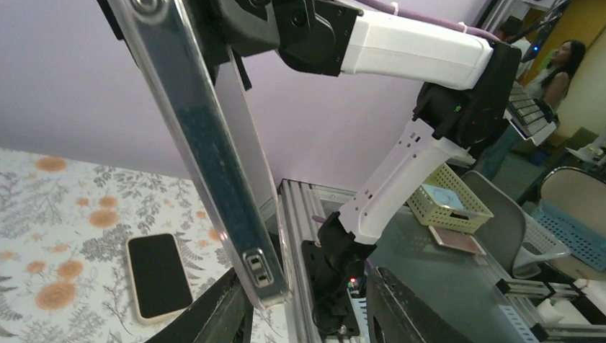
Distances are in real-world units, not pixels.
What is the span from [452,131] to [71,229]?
578 millimetres

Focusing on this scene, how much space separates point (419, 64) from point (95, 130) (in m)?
0.650

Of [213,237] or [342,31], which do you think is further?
[213,237]

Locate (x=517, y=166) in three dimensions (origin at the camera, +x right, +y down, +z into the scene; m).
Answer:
(2.513, -0.054, 3.598)

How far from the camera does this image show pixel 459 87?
34.8 cm

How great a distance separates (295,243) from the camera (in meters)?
0.636

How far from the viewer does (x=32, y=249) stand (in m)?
0.445

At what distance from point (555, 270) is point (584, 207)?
0.492 metres

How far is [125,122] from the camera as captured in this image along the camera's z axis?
654 millimetres

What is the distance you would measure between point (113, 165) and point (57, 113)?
0.145 m

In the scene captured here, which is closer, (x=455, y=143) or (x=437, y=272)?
(x=455, y=143)

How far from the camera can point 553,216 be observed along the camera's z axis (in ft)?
4.358

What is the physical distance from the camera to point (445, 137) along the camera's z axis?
0.386 m

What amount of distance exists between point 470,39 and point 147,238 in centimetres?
53.2

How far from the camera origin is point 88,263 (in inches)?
18.02

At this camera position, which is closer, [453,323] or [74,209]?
[74,209]

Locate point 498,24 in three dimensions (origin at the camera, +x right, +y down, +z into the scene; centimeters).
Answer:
(41.2, -30.8, 64.5)

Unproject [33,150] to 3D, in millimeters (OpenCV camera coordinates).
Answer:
(-562, -44, 648)

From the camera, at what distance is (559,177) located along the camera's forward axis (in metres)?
1.385

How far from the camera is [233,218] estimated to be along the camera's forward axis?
0.232 feet

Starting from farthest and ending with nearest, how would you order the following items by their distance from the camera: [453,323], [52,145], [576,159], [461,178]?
[576,159] → [461,178] → [52,145] → [453,323]

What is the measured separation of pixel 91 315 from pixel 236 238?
1.485 feet

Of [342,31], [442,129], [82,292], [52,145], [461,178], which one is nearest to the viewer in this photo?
[342,31]
